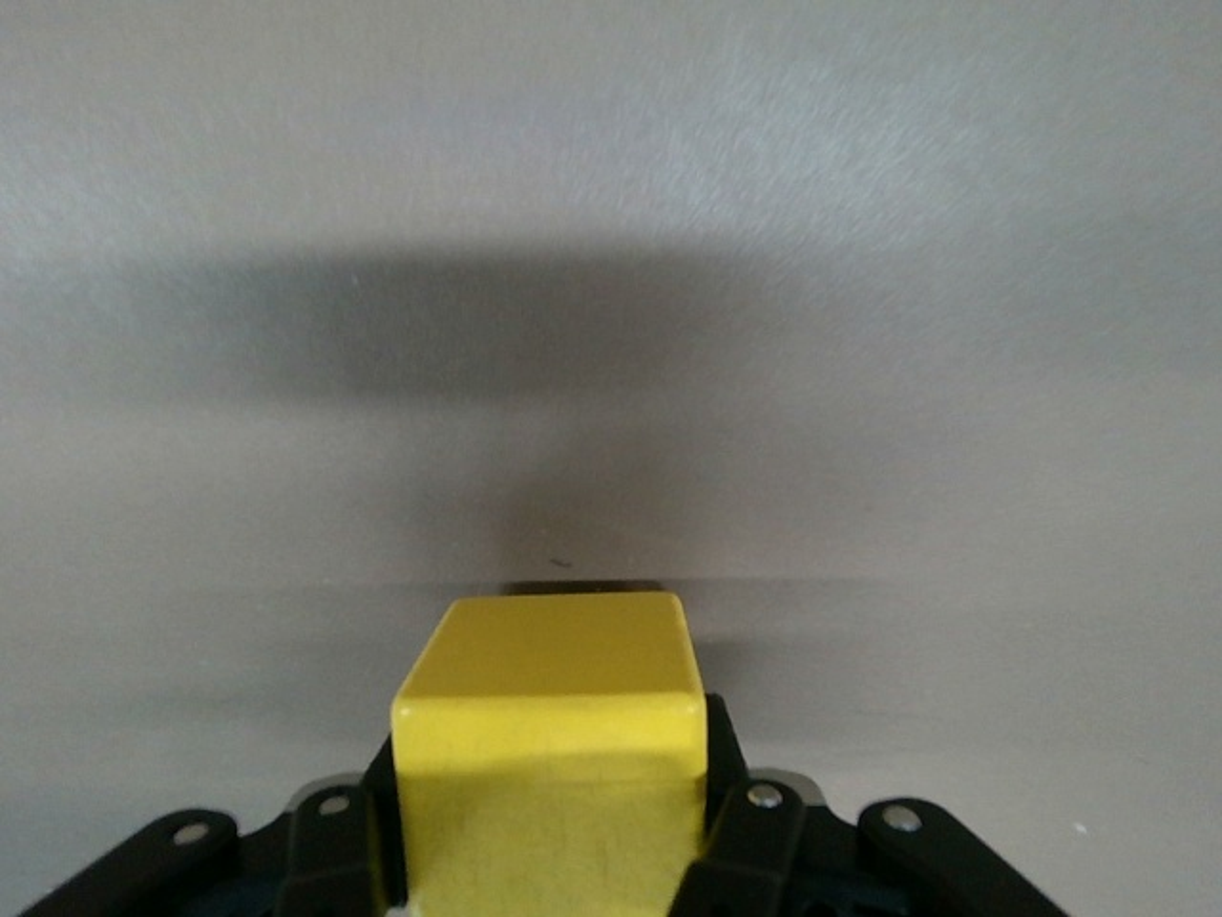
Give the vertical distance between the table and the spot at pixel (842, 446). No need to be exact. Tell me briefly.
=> Its height is 0 cm.
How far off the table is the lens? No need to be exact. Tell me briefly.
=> It's 15 cm up.
